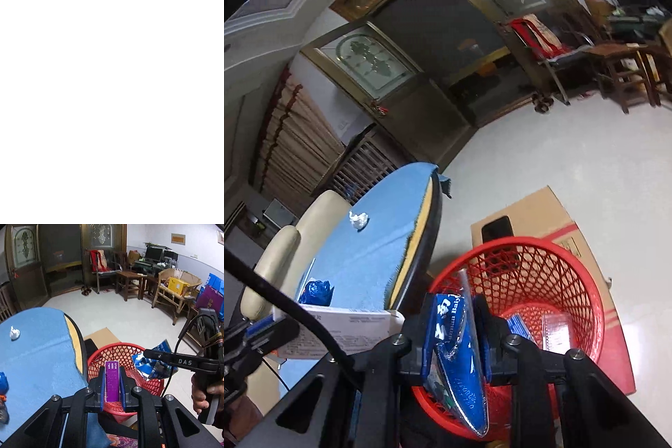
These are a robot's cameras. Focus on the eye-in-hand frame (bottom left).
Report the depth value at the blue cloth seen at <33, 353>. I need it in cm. roughly 28.0 centimeters
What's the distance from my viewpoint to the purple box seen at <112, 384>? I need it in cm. roughly 10.6 centimeters
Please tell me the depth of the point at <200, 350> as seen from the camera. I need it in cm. roughly 100.7 centimeters
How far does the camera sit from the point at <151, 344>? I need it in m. roughly 1.114 meters
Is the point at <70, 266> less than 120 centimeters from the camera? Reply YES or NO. NO
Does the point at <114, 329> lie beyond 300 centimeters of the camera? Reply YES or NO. NO
